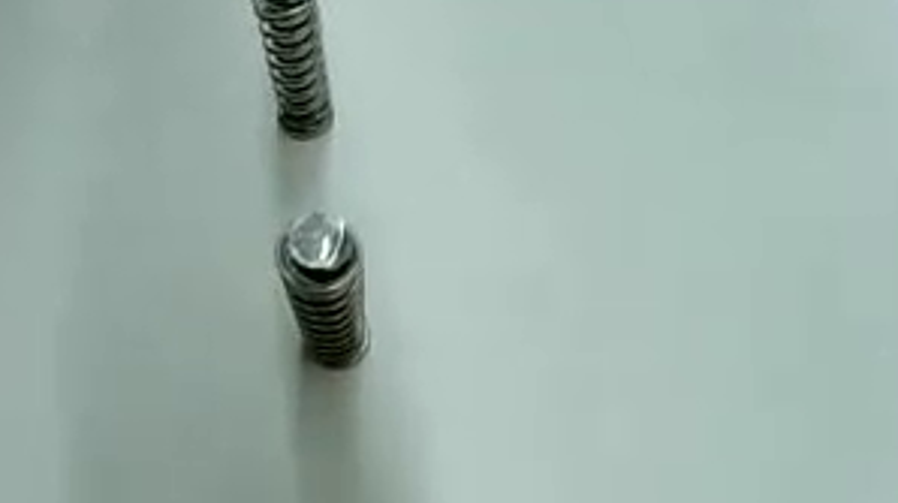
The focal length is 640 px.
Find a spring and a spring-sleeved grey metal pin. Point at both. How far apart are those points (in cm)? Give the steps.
Spring: pixel (287, 1), depth ≈ 13.0 cm
Spring-sleeved grey metal pin: pixel (320, 263), depth ≈ 10.7 cm
Gap across the image ≈ 6.5 cm
Depth gap = 13.0 - 10.7 = 2.3 cm
Total distance = sqrt(gap across the image^2 + depth gap^2) = sqrt(6.5^2 + 2.3^2) = 6.9 cm
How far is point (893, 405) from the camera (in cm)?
15.9
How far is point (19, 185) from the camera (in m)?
0.18
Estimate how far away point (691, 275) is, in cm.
17.1
